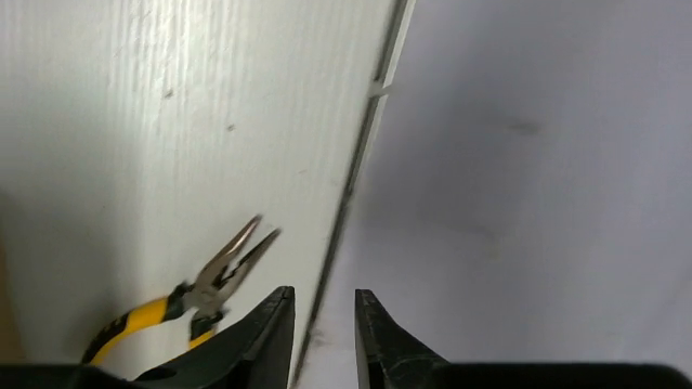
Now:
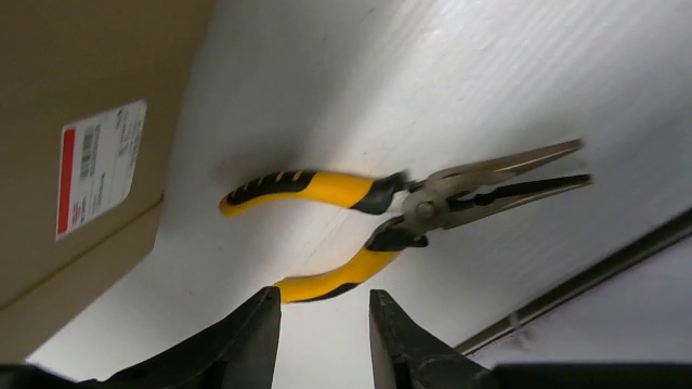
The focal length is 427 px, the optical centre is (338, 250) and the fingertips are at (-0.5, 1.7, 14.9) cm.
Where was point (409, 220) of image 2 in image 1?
[201, 309]
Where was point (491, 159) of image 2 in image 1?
[221, 249]
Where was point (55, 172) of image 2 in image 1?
out of view
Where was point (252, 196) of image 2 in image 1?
[97, 349]
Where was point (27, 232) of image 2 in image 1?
out of view
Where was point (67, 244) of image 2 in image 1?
out of view
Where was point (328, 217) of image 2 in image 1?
[158, 334]
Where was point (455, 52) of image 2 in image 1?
[164, 203]
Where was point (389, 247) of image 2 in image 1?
[203, 331]
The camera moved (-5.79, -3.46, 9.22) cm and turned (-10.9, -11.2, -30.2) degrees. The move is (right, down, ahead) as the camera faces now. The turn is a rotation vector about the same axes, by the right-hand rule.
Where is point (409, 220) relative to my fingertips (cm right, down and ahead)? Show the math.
Same point in image 1: (201, 309)
Lens distortion: small
Corrected for the turn = (201, 309) rotated by (10.9, 11.2, 30.2) degrees = (295, 177)
Disparity in x = 295 - 409 = -114 px
Pixels from centre = 295 - 338 = -43 px
Depth = (focal length · move right - pixels from centre · move ahead) / disparity = (427 · (-5.79) - (-43) · 9.22) / (-114) = (-2472.33 - (-396.46)) / (-114) = -2075.87 / (-114) = 18.2 cm
Right of the camera = (x - centre x) · depth / focal length = (409 - 338) · 18.2 / 427 = 3.0 cm
Down from the camera = (y - centre y) · depth / focal length = (220 - 250) · 18.2 / 427 = -1.3 cm
From the fingertips = (right, down, depth) - fingertips = (3.0, -1.3, 18.2) - (-0.5, 1.7, 14.9) = (3.5, -3.0, 3.3) cm
Between the fingers? no
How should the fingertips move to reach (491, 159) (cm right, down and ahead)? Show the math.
Same point in image 1: (221, 249)
Lens distortion: small
Corrected for the turn = (221, 249) rotated by (10.9, 11.2, 30.2) degrees = (339, 134)
Disparity in x = 339 - 491 = -152 px
Pixels from centre = 339 - 338 = 1 px
Depth = (focal length · move right - pixels from centre · move ahead) / disparity = (427 · (-5.79) - 1 · 9.22) / (-152) = (-2472.33 - 9.22) / (-152) = -2481.55 / (-152) = 16.3 cm
Right of the camera = (x - centre x) · depth / focal length = (491 - 338) · 16.3 / 427 = 5.8 cm
Down from the camera = (y - centre y) · depth / focal length = (159 - 250) · 16.3 / 427 = -3.5 cm
From the fingertips = (right, down, depth) - fingertips = (5.8, -3.5, 16.3) - (-0.5, 1.7, 14.9) = (6.3, -5.2, 1.4) cm
Between the fingers? no
